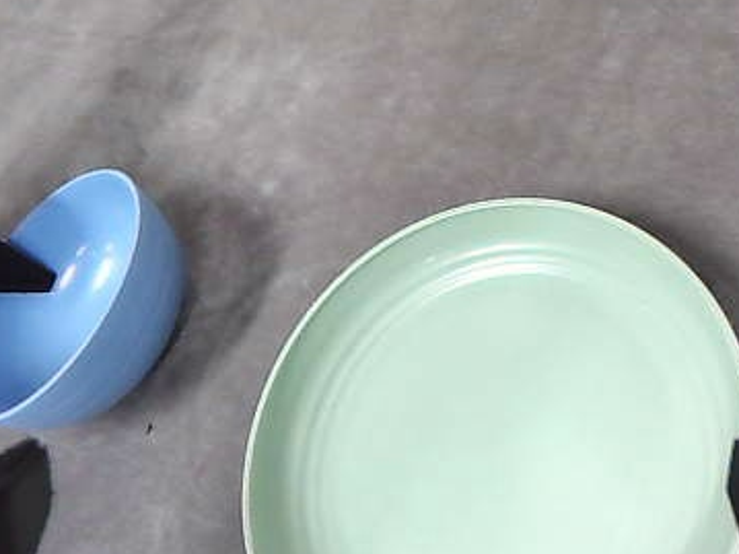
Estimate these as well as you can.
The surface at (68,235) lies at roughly 501 millimeters from the camera.
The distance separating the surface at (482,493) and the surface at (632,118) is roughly 172 millimeters.
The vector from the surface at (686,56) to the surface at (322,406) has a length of 217 millimeters.
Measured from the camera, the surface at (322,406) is 393 millimeters away.
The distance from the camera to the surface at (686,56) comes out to 397 millimeters.
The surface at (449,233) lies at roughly 390 millimeters from the camera.
